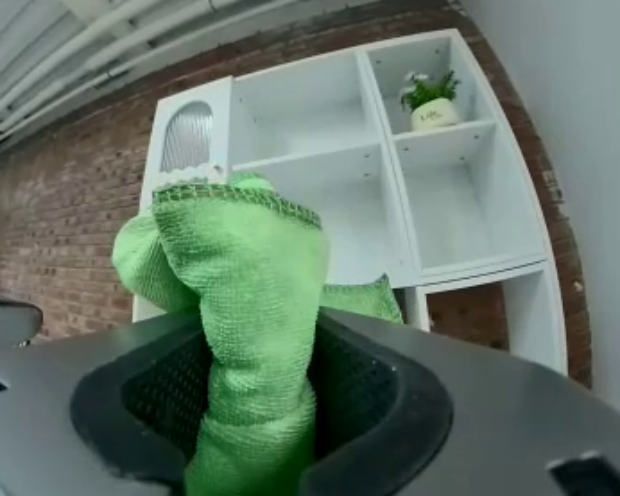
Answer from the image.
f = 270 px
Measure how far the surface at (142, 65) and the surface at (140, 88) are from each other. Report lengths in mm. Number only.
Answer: 150
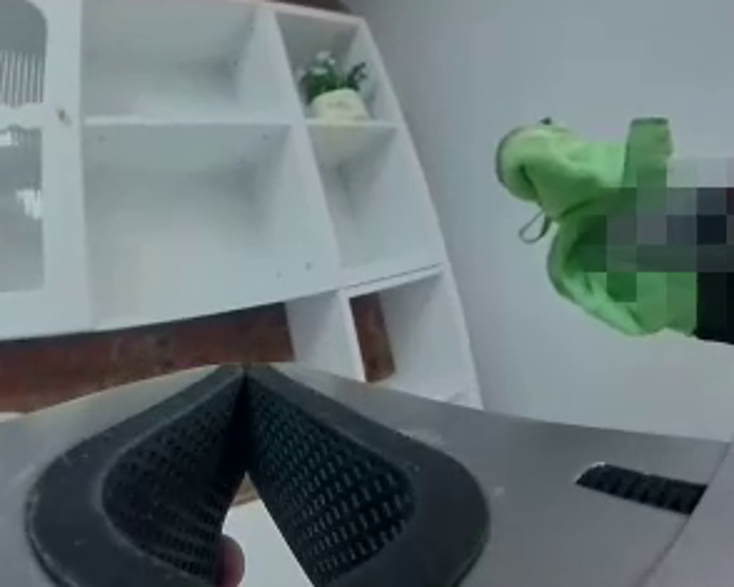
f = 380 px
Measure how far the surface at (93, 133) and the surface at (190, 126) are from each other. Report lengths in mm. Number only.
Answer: 172
